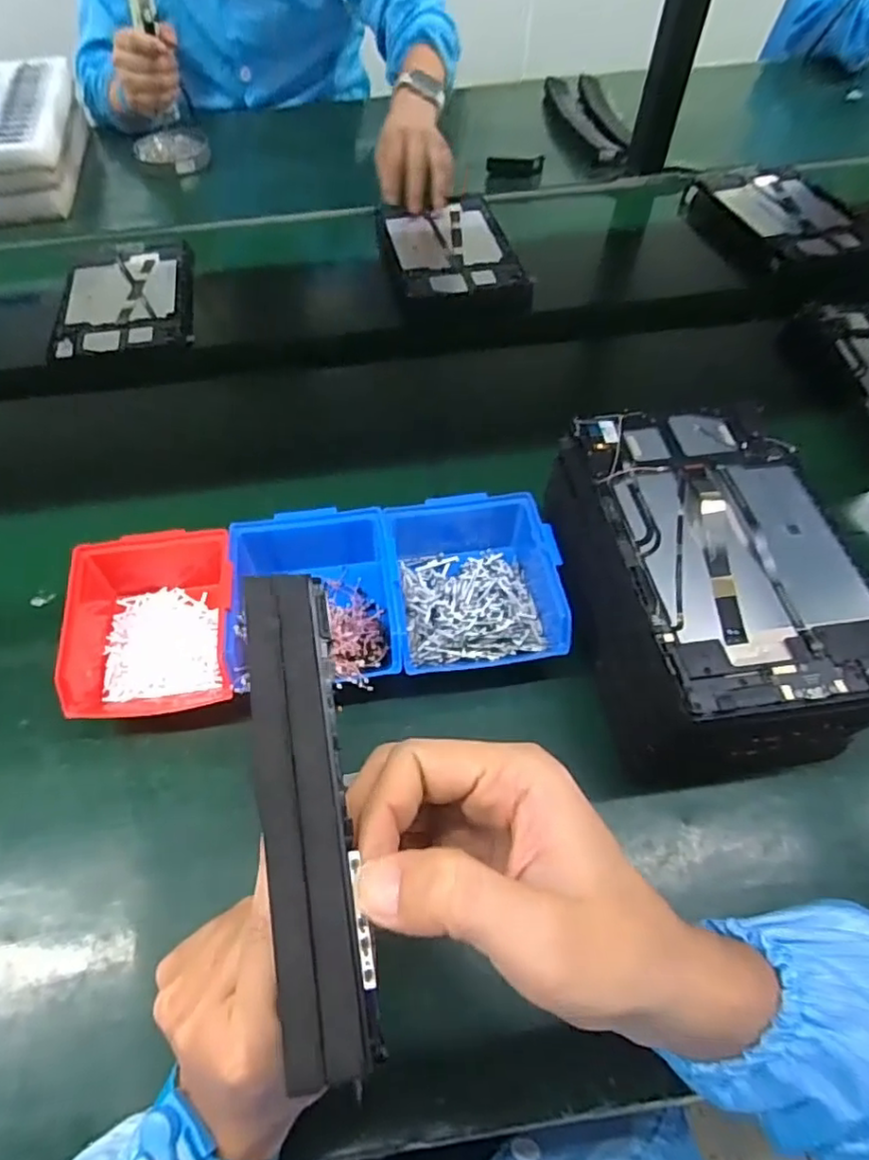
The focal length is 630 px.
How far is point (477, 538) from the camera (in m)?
0.468
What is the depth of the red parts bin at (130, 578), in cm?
48.3
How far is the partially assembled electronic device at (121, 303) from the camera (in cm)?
78.8
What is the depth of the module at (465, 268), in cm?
82.2
